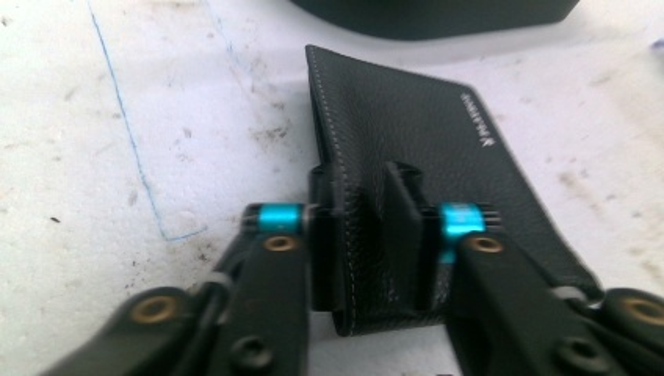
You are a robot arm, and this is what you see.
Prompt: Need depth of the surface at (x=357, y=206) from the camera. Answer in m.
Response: 0.105 m.

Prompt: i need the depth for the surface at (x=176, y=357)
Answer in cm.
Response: 5.2 cm.

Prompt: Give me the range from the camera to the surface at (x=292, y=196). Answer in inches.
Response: 5.2 in.

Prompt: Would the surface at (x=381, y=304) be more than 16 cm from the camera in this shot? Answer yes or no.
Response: No.

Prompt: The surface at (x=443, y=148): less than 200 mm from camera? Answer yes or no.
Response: Yes.

